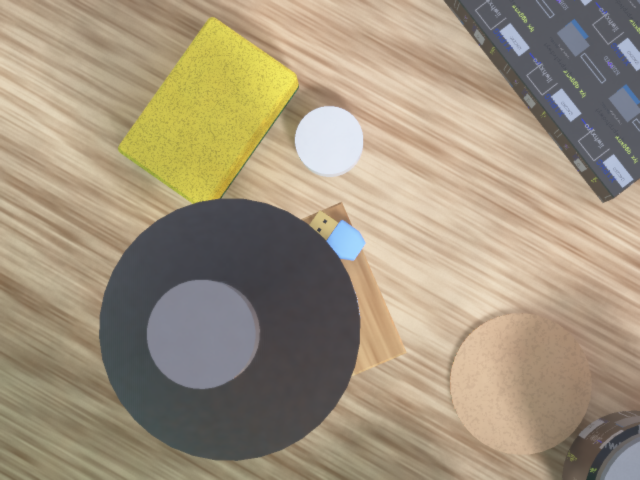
Of the cap @ [329, 141] and the plug @ [339, 235], the more remote from the camera is the cap.
The estimated depth of the sponge @ [210, 114] from the camera is 81 centimeters.
The picture puts the spot at pixel [349, 293] at a depth of 43 centimeters.
As the crow flies, the plug @ [339, 235] to the coaster @ [520, 383] is 23 centimeters.
